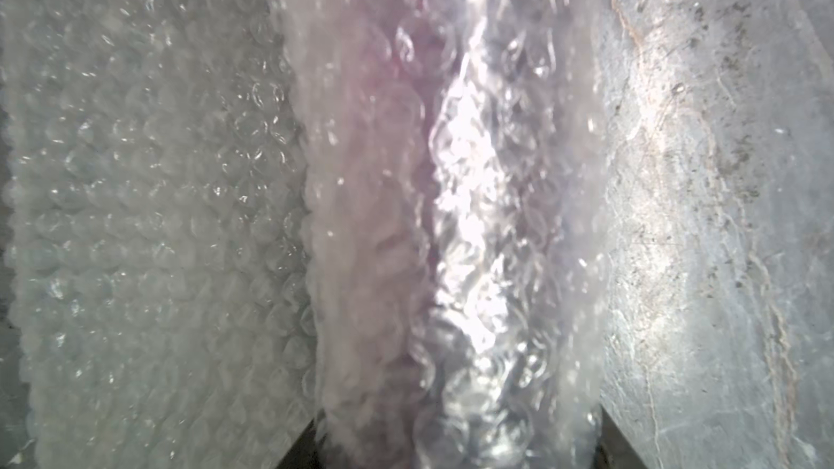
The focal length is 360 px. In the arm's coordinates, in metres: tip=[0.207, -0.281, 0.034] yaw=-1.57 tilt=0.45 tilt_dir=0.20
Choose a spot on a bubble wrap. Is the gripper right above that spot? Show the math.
Bubble wrap: at (142, 185)
Spot straight below the gripper: (466, 376)
Error right in the image ≈ -0.108 m
Error up in the image ≈ 0.060 m
Image right, in the arm's axes = (cos(yaw), sin(yaw)) = (cos(-1.57), sin(-1.57)) = (0.001, -1.000)
Image up, in the arm's axes = (-sin(yaw), cos(yaw)) = (1.000, 0.001)
Move = error right × image right + error up × image up = -0.108 × (0.001, -1.000) + 0.060 × (1.000, 0.001) = (0.060, 0.108) m
Target = tip + move = (0.207, -0.281) + (0.060, 0.108) = (0.267, -0.173) m
Distance to move = √(0.060² + 0.108²) = 0.124 m
Lined up (within 0.02 m)? 0.124 ≥ 0.02, so no
